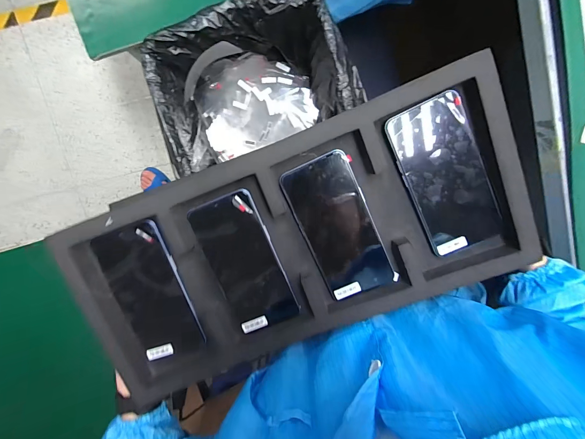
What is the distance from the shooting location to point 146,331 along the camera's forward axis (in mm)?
353

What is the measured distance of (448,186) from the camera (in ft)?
1.038

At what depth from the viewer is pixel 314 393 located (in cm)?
30.2

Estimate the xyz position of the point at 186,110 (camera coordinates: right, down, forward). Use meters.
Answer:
(-0.210, -0.217, 0.593)

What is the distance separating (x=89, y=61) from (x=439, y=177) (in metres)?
1.205

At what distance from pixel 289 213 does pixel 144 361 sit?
0.245m

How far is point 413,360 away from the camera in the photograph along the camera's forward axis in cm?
27.6

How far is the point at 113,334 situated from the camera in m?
0.340

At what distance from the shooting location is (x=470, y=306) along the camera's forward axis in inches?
11.73

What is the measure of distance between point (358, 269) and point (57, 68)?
120.2cm

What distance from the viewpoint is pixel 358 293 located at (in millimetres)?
349

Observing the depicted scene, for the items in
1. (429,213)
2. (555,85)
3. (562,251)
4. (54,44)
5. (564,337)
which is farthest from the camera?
(54,44)

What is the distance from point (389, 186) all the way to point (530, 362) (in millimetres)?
193

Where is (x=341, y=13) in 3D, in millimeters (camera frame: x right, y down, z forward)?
(97, -406, 589)

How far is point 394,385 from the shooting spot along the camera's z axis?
257mm

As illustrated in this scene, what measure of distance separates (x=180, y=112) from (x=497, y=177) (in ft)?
1.637

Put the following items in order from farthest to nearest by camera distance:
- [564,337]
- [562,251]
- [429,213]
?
[562,251]
[429,213]
[564,337]

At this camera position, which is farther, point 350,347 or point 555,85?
point 555,85

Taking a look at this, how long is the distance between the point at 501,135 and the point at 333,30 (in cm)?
32.9

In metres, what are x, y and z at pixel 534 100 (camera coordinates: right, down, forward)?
(0.354, -0.173, 0.435)

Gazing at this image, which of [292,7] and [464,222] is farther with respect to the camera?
[292,7]

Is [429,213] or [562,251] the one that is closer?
[429,213]

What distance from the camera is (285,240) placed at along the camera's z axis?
34.4 cm
